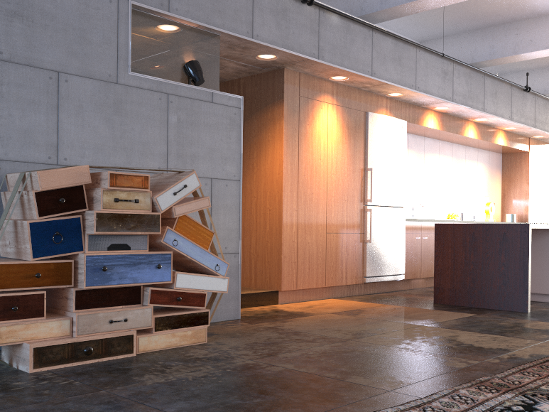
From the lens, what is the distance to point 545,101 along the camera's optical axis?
1164 cm

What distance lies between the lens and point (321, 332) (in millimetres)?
5269

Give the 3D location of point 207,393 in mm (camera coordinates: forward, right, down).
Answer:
(3279, -351, 990)

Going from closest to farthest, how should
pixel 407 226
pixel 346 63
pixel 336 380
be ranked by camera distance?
pixel 336 380
pixel 346 63
pixel 407 226

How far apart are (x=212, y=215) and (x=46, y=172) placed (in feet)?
6.85

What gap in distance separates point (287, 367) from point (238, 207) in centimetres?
239

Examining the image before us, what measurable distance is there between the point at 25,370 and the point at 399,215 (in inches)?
241

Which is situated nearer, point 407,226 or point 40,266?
point 40,266

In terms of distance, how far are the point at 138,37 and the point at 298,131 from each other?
8.36ft

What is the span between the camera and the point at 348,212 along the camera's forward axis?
810cm

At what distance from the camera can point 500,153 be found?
495 inches

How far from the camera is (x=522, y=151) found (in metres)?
12.3

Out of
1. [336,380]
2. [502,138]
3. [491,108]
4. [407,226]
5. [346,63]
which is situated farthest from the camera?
[502,138]

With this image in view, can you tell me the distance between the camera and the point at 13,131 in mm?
4504

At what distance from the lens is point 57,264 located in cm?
400

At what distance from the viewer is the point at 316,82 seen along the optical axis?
7671mm

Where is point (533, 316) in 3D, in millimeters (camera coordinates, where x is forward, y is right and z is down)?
(6430, 2670, 1140)

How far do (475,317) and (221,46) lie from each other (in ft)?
12.3

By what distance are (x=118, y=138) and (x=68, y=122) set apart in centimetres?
44

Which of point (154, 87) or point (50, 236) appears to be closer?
point (50, 236)

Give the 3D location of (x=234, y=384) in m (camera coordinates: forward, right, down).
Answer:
(3.48, -0.22, 1.00)

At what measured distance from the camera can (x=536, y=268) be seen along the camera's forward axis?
25.5ft

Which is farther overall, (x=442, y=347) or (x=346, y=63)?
(x=346, y=63)
